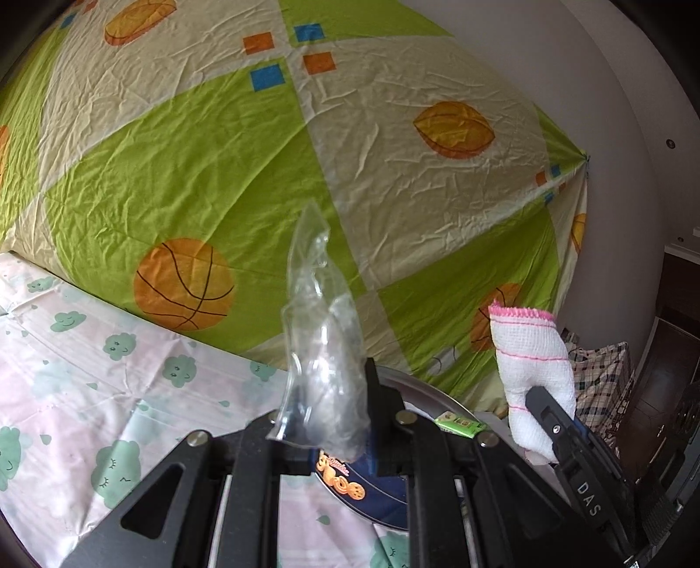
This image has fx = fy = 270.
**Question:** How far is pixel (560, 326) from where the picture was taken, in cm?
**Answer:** About 60.7 centimetres

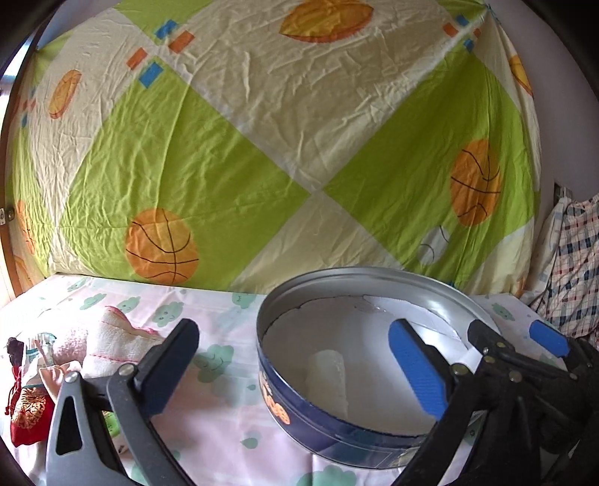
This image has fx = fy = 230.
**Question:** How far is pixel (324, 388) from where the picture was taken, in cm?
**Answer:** About 16.5 centimetres

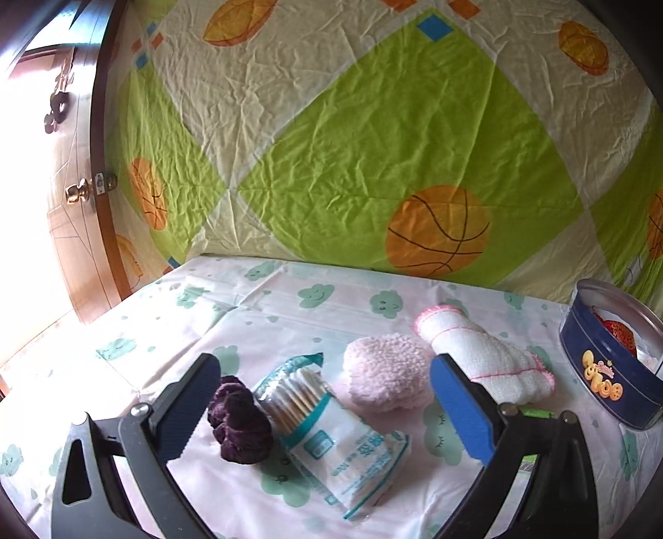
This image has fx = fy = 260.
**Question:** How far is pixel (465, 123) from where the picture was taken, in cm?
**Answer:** About 22.6 centimetres

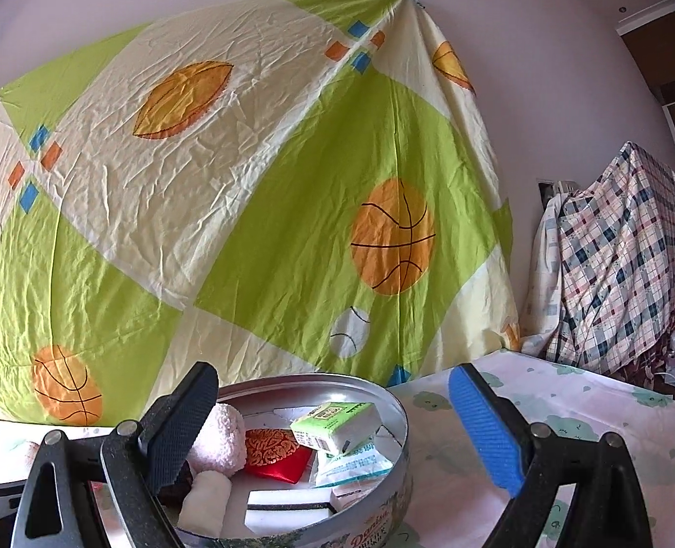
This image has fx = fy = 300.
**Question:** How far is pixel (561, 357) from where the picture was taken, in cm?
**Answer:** About 43.9 centimetres

